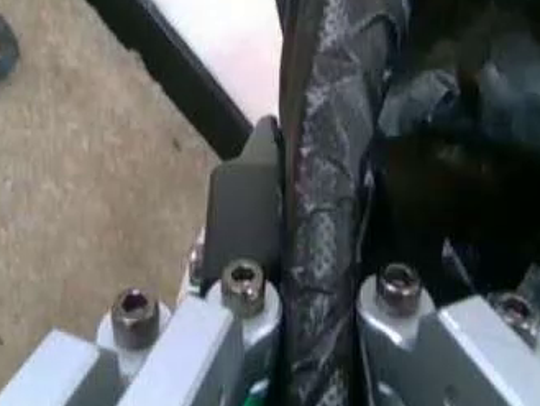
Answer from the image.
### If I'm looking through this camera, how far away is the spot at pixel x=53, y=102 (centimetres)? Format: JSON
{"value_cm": 45.1}

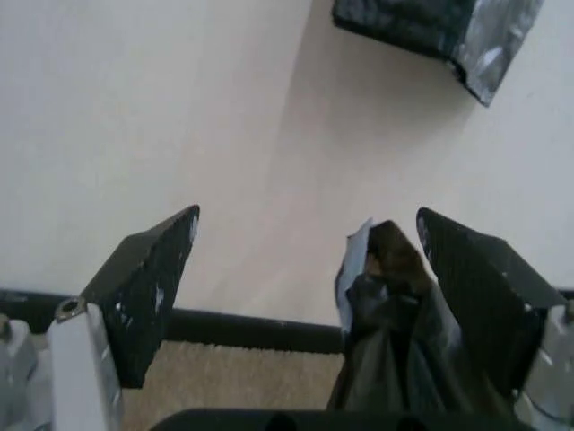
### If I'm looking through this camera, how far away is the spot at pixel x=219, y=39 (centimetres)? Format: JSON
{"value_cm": 28.4}

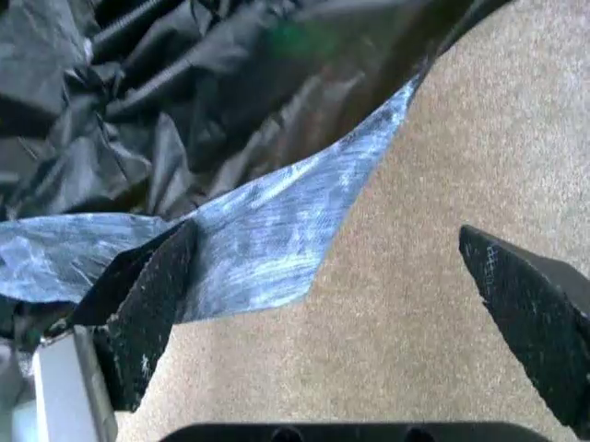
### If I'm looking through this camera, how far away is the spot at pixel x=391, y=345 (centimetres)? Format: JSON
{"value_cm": 36.2}

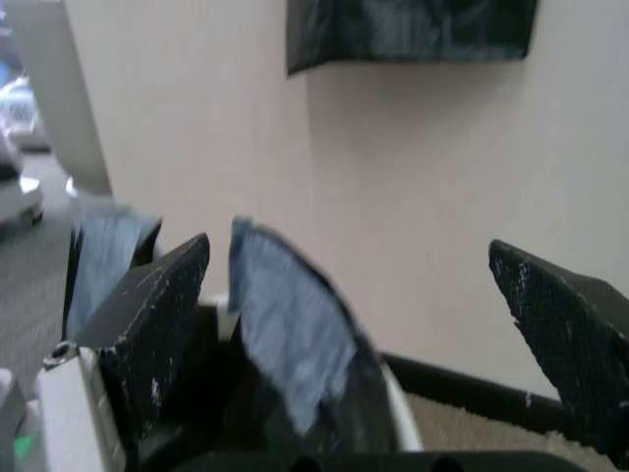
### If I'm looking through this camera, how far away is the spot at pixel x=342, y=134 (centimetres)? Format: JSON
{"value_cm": 45.6}

